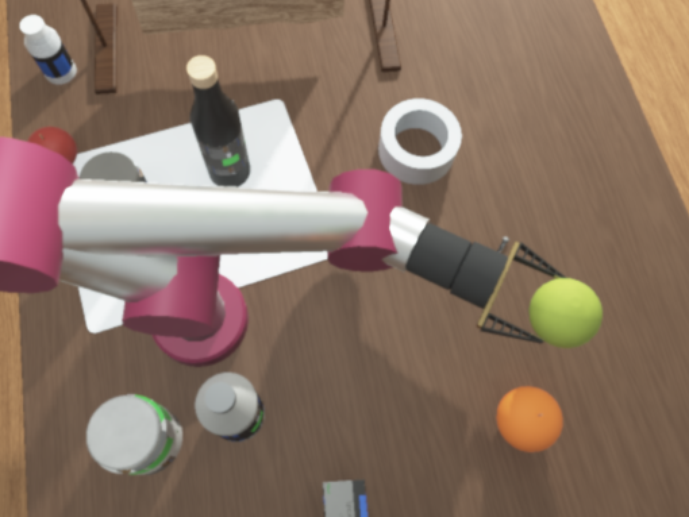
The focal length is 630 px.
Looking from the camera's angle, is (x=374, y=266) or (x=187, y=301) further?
(x=374, y=266)

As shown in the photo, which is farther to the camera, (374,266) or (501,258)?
(374,266)

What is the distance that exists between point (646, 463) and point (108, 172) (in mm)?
752

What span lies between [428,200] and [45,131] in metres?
0.527

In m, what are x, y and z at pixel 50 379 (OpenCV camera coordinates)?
(-0.365, 0.151, 0.780)

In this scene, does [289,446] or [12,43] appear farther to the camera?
[12,43]

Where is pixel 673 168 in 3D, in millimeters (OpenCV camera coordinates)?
(996, -274, 1895)

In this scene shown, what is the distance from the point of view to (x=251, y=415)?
668 mm

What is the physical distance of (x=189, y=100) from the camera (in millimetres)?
927

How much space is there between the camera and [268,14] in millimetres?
909

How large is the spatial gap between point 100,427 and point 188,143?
42.1 cm

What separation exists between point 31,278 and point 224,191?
0.198 meters

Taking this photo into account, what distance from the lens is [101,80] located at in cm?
92.0

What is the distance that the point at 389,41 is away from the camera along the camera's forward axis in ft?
3.163

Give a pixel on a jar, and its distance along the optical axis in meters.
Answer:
(134, 436), 0.655 meters

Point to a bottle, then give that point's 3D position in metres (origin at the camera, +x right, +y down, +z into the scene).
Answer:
(230,406), at (-0.114, 0.148, 0.627)

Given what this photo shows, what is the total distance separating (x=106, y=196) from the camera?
1.751 ft

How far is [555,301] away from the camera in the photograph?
0.693m

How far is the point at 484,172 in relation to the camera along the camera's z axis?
2.969 feet
